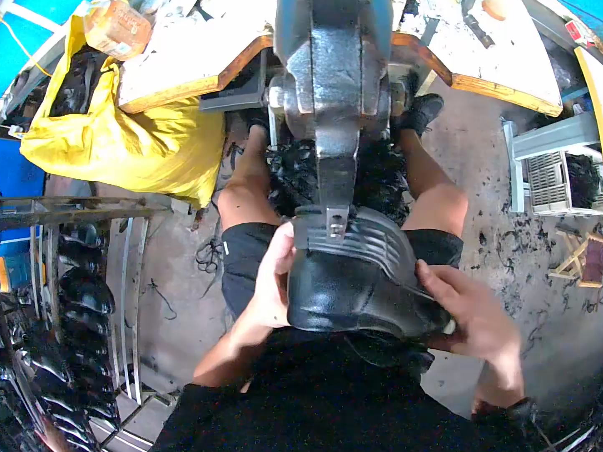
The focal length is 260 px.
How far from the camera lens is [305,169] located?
0.722 m

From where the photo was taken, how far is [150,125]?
473 millimetres

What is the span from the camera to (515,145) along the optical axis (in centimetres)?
92.2

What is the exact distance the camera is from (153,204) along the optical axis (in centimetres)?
105.5

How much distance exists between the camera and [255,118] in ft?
2.571

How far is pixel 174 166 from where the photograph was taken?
0.648m

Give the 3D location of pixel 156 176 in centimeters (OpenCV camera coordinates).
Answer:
(-39.5, -13.6, 60.4)

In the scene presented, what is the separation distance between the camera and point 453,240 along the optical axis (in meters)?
0.500

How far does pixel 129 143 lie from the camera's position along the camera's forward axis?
430mm

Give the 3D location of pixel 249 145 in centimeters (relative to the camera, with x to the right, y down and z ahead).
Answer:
(-16.7, -25.5, 77.3)

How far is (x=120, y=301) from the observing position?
958mm
